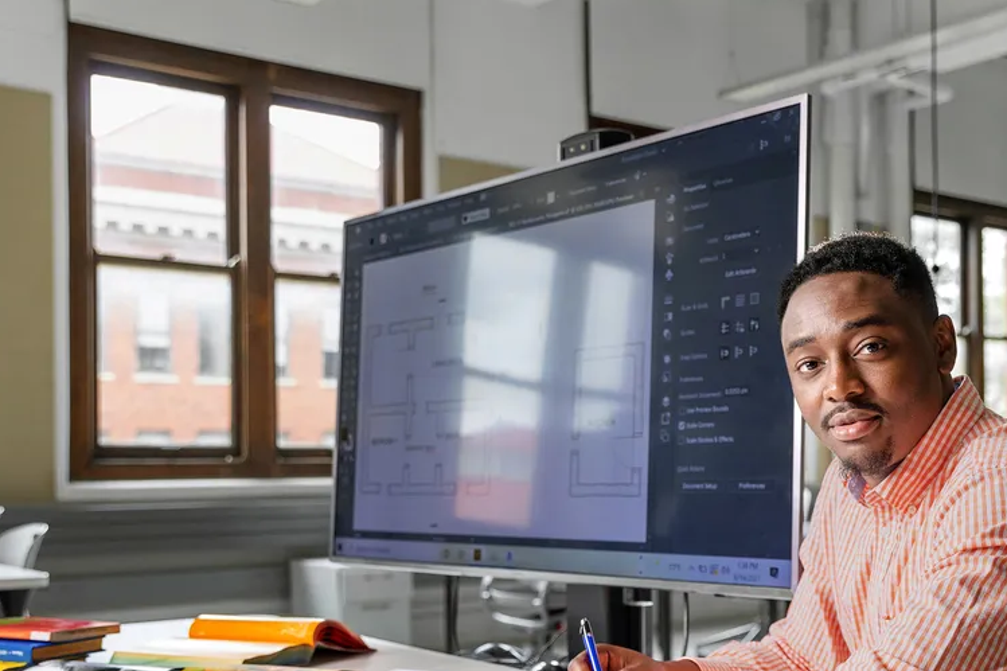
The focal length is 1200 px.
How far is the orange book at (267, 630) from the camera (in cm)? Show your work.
Edges: (191, 623), (362, 637)
True span ≈ 24.8 cm
Span in the image = √((362 - 191)² + (637 - 623)²) = 172 px
Depth = focal length · true span / span in the image = 1200 · 24.8 / 172 = 173.0 cm
